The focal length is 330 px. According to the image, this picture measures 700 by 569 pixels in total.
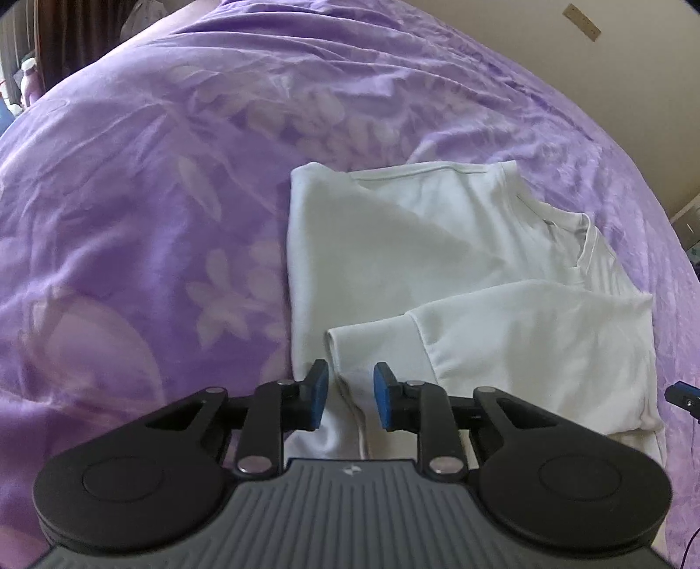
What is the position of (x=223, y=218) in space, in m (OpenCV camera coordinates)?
(-0.073, -0.041, 0.172)

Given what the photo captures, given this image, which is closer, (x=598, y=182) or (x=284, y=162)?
(x=284, y=162)

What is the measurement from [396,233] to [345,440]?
0.449 feet

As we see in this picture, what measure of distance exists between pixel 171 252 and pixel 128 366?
6.2 centimetres

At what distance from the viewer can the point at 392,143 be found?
0.876ft

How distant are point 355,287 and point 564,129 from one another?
76.9 cm

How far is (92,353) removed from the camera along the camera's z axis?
0.355ft

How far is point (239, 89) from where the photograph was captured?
0.651 ft

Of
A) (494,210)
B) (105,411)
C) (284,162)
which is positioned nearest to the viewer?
(105,411)

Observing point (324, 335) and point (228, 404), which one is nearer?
point (228, 404)

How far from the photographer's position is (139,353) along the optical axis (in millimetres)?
122

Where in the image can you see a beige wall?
(634, 65)

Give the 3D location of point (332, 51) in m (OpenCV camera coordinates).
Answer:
(-0.021, -0.277, 0.301)

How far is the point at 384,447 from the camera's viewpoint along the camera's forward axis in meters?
0.142

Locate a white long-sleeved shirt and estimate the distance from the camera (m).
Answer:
(393, 244), 0.210 m

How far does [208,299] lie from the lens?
0.498 feet

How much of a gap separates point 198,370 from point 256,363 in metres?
0.029

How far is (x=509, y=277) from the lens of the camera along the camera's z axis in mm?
238

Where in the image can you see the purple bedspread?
(153, 197)

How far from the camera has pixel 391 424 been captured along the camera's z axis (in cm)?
9.7
